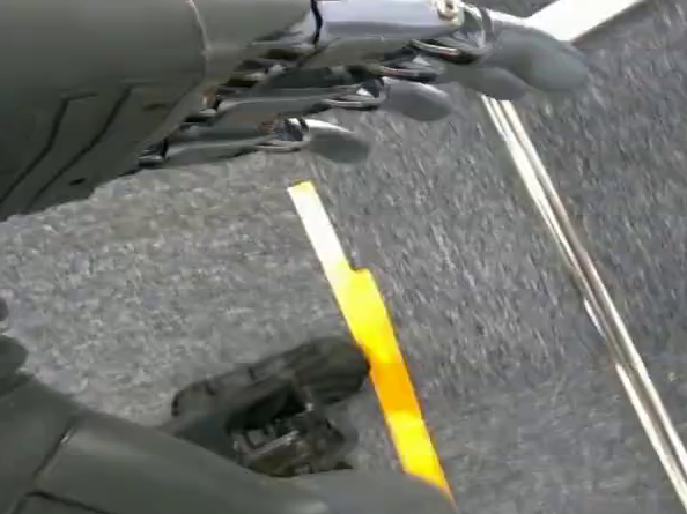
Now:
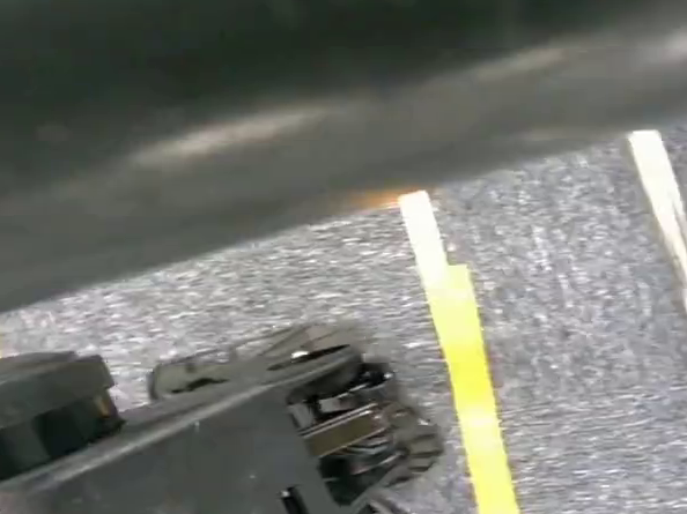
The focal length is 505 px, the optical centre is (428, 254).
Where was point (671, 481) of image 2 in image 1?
[601, 461]
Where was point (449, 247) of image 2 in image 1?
[352, 253]
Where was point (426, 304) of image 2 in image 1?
[337, 311]
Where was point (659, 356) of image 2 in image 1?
[572, 342]
